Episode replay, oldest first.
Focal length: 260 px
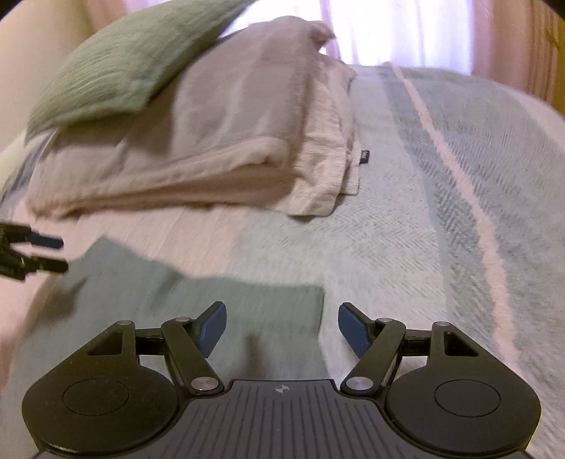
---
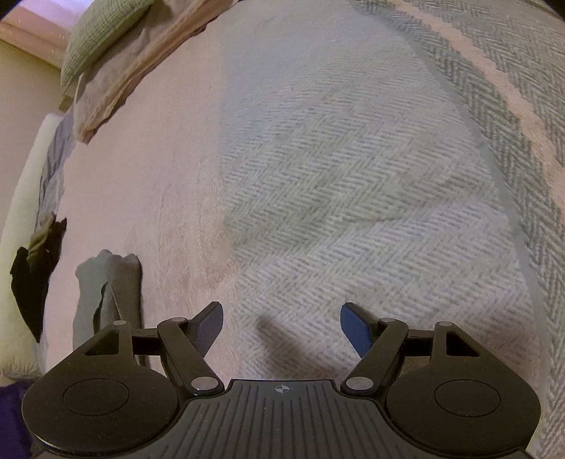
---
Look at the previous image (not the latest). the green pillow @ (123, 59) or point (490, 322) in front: point (490, 322)
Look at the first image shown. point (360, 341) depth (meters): 0.097
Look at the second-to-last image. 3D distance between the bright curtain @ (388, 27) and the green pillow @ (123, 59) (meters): 1.104
